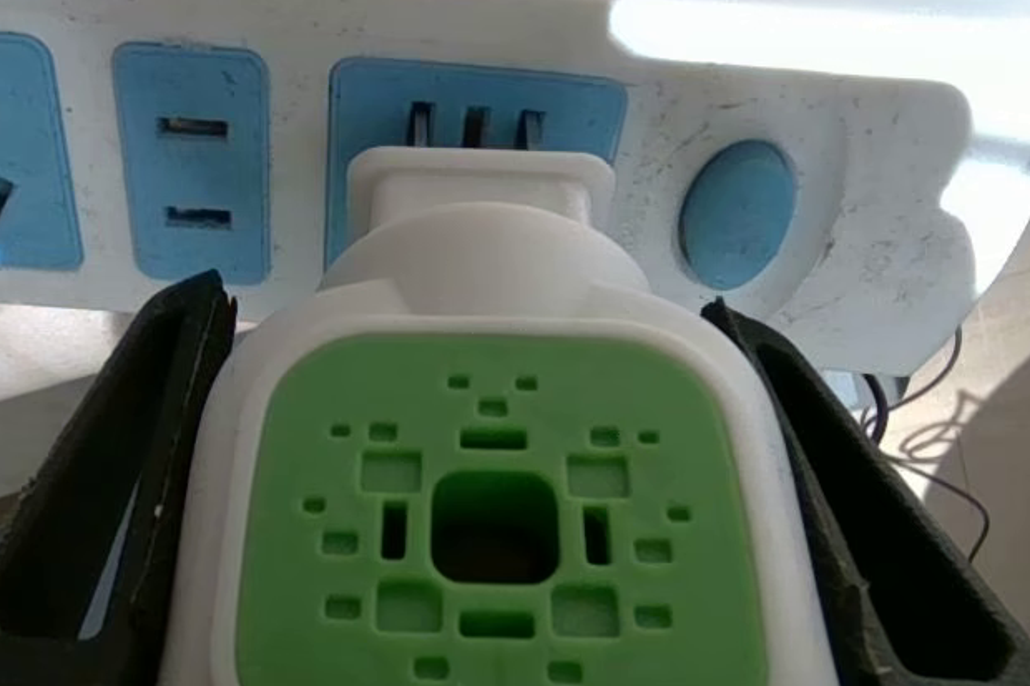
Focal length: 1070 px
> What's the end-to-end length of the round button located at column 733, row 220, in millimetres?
Maybe 21 millimeters.
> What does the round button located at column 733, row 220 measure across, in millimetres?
I'd estimate 14 millimeters.
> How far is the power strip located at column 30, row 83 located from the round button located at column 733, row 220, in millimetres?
Just about 94 millimeters.
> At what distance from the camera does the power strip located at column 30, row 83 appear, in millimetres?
138 millimeters or so.
